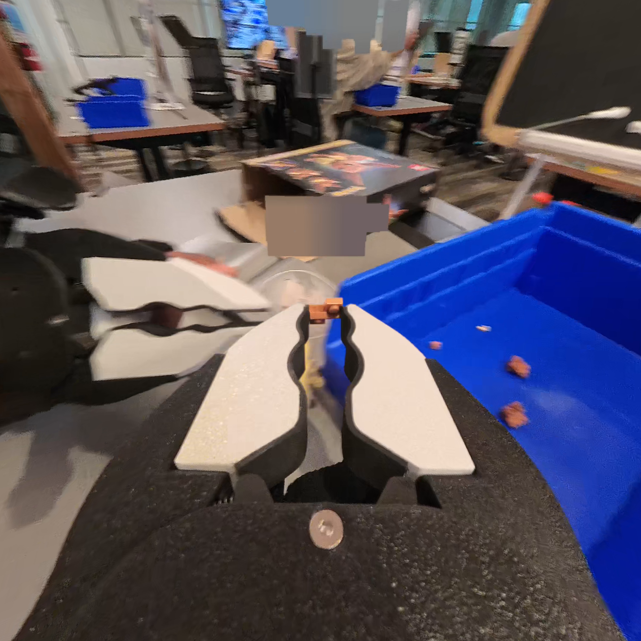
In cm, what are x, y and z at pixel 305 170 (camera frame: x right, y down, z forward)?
(-2.6, -26.6, 52.3)

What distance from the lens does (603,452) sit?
0.213 metres

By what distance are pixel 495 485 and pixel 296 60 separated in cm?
222.7

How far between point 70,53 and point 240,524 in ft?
23.596

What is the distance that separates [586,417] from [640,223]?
28.5 centimetres

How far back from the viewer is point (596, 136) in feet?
1.125

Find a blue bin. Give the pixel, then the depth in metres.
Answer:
(430, 273), 0.247 metres

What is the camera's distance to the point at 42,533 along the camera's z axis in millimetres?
201

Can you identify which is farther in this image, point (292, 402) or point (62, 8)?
point (62, 8)

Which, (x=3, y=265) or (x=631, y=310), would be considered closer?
(x=3, y=265)

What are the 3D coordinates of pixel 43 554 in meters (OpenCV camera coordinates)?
(-0.183, 0.155, 0.192)

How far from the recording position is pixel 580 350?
0.286 meters

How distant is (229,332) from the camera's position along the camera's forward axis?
15.6 cm

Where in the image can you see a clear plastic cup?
(294, 289)

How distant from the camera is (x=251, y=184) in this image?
58.4 cm

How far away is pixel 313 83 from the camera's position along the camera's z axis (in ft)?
5.616

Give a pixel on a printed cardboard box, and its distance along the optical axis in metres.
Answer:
[335, 168], 0.539 metres

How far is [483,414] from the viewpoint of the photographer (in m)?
0.075

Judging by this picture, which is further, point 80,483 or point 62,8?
point 62,8

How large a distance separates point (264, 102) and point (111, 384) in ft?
14.057
